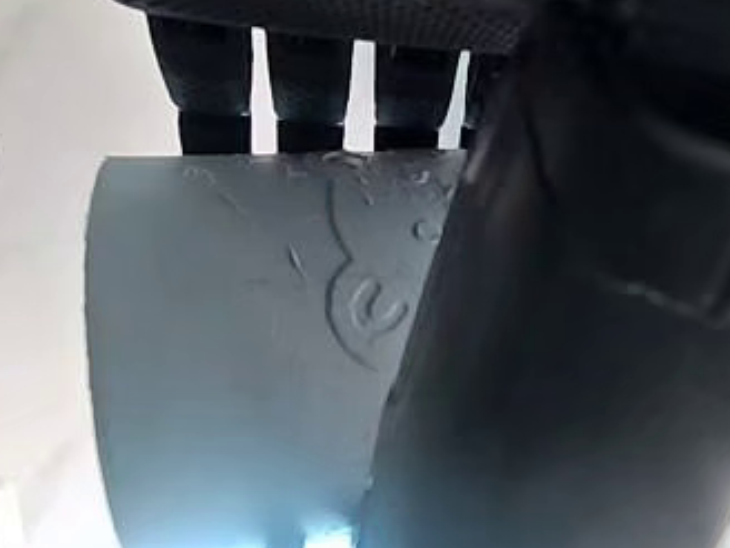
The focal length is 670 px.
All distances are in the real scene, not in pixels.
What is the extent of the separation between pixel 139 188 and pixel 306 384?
0.131 ft

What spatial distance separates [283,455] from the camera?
96 millimetres

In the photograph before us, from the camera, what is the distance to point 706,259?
46 millimetres

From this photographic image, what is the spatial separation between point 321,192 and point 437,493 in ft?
0.181

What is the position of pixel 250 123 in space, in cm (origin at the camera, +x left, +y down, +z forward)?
(2.5, -3.3, 14.9)

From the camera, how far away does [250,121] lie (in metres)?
0.149

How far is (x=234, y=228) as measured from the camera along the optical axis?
105 mm

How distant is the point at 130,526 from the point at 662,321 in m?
0.076

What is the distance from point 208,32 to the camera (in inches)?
4.89

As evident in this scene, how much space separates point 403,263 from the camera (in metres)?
0.102

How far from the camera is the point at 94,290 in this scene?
10.1 centimetres

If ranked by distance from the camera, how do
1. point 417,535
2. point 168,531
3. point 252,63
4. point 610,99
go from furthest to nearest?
point 252,63 → point 168,531 → point 417,535 → point 610,99

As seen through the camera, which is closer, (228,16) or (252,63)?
(228,16)

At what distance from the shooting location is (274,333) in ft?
0.325

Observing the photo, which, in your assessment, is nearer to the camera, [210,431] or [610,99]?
[610,99]

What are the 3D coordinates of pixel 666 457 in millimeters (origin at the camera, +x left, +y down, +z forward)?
(-25, 15, 56)

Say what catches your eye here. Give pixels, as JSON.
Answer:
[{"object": "mug", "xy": [239, 346]}]

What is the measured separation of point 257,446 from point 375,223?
3.6 centimetres
